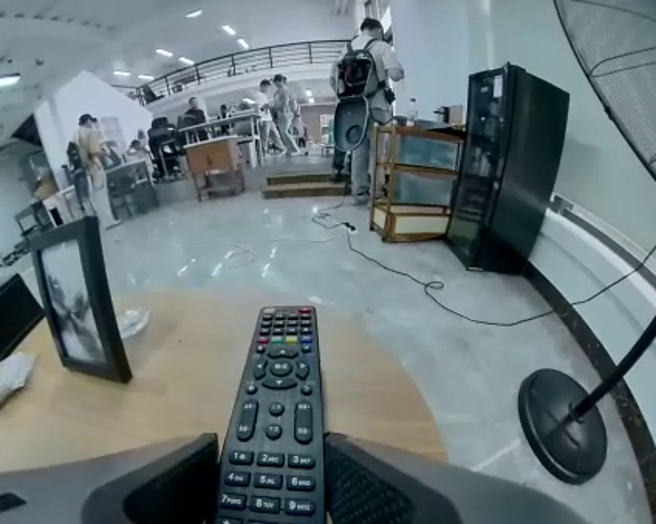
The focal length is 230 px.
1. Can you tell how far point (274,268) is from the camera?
4.1 ft.
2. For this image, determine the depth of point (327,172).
9.8 ft.
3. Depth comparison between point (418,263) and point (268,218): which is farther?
Point (268,218).
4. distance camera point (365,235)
5.5 ft.
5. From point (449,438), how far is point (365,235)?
4.4 ft.
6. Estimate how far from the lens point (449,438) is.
1.6 ft.
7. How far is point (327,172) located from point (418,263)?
6.8 ft.
